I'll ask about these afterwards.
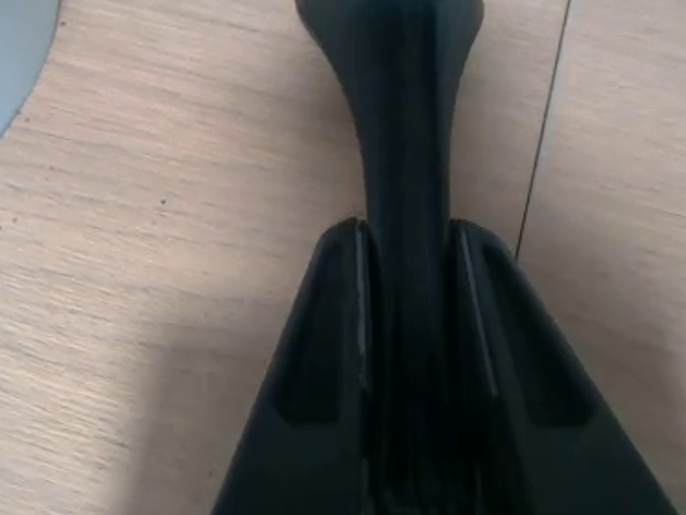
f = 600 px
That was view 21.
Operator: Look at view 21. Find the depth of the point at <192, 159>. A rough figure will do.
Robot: Approximately 0.15 m
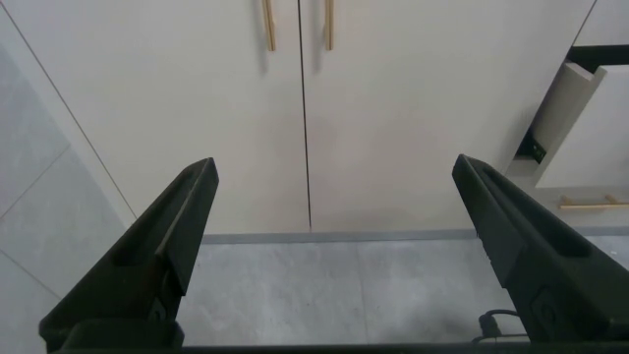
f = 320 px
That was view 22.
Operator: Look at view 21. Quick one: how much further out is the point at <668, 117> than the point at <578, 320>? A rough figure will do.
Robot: Approximately 0.02 m
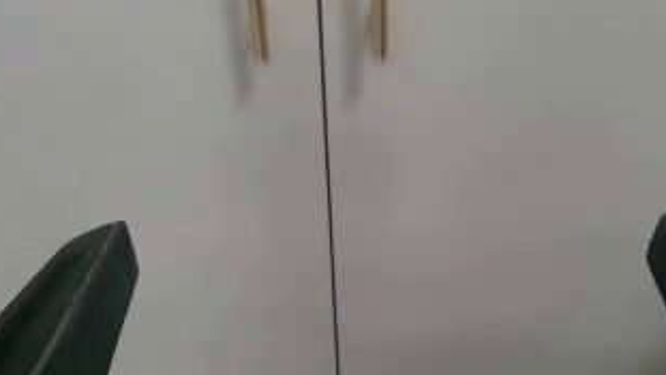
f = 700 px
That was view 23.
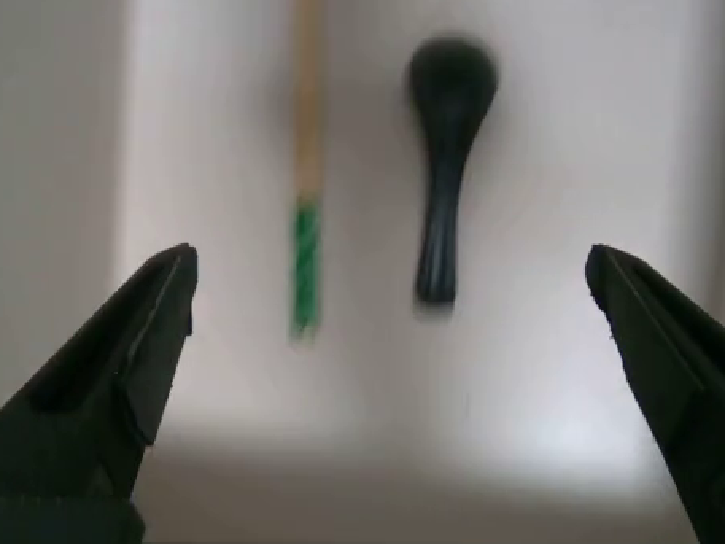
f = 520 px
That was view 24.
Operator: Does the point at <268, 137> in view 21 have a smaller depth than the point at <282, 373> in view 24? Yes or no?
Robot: Yes
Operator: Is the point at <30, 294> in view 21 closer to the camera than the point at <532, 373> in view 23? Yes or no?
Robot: Yes
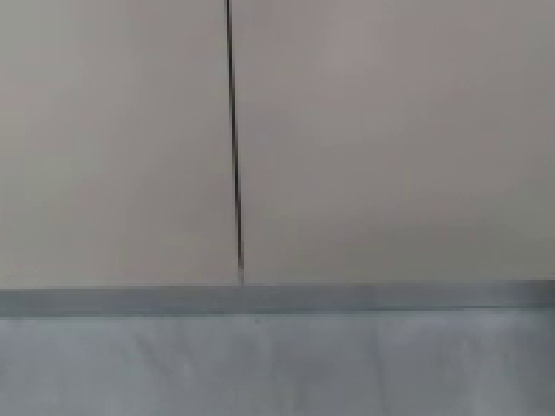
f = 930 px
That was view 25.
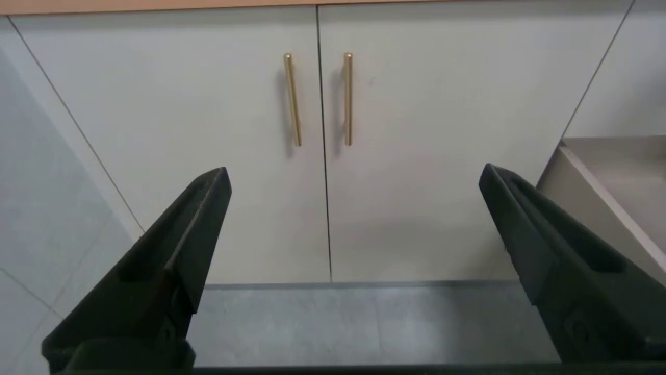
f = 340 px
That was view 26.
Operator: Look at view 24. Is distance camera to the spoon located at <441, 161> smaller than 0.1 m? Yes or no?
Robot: No
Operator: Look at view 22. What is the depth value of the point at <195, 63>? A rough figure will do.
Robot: Approximately 0.53 m
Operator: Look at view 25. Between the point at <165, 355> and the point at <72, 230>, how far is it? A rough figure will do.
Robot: Approximately 0.15 m
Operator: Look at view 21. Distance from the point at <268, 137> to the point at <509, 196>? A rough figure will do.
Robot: Approximately 0.06 m
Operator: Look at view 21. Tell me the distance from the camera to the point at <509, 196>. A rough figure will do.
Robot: Approximately 0.15 m
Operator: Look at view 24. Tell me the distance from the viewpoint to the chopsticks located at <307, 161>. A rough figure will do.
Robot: Approximately 0.27 m
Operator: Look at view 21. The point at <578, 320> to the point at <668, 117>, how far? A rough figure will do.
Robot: Approximately 0.07 m
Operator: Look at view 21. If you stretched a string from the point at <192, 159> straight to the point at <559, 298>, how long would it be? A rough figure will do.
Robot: Approximately 0.10 m
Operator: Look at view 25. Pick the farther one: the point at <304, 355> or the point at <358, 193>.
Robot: The point at <304, 355>
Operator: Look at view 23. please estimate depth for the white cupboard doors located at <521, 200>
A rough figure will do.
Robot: Approximately 0.63 m
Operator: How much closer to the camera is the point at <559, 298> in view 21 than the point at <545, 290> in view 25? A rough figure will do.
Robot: 0.72 m
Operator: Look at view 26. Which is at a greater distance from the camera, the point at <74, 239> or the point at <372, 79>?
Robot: The point at <74, 239>
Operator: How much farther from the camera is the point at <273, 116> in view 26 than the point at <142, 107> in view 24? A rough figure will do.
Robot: 0.30 m
